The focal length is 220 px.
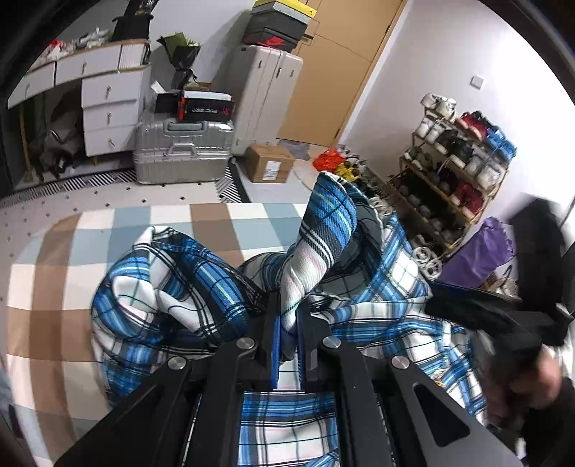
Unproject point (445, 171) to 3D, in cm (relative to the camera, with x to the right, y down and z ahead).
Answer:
(93.1, -45.3, 103.2)

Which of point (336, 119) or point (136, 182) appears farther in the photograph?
point (336, 119)

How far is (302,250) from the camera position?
11.0 centimetres

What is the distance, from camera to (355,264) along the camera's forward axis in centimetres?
16.0

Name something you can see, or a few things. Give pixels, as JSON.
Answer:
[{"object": "plaid shirt", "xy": [187, 287]}, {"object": "table", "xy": [54, 287]}]

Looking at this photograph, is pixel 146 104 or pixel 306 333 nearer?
pixel 306 333

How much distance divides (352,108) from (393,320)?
2175mm

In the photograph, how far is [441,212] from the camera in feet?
3.716

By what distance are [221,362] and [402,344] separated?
0.151 m

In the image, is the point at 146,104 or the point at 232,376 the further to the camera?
the point at 146,104

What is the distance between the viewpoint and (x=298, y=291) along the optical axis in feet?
0.342

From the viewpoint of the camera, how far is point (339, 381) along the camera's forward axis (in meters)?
0.062

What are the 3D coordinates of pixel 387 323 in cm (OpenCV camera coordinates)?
(7.8, 5.9, 15.8)

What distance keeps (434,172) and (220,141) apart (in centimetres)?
117.9

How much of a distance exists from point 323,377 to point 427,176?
139.4 cm

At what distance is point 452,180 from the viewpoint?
0.997 m

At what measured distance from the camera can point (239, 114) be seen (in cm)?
102.4

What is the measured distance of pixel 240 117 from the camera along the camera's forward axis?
1043mm
